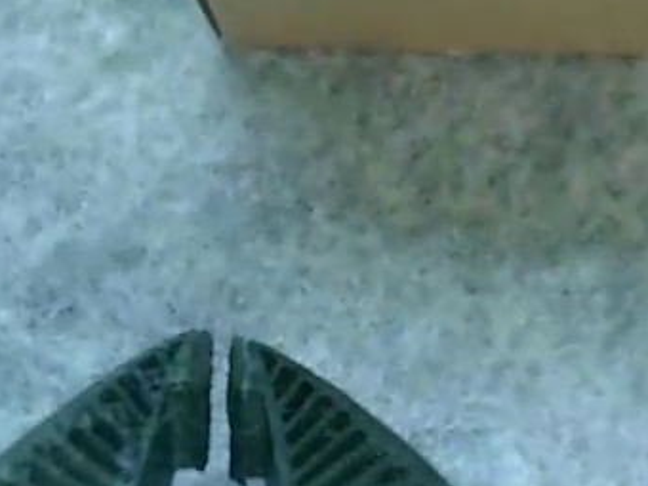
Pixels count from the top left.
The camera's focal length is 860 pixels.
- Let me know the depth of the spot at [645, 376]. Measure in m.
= 0.136
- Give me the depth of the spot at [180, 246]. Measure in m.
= 0.139
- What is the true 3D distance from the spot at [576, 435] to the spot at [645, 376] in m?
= 0.014
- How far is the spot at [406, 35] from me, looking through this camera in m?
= 0.131
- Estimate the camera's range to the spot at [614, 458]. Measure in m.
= 0.135
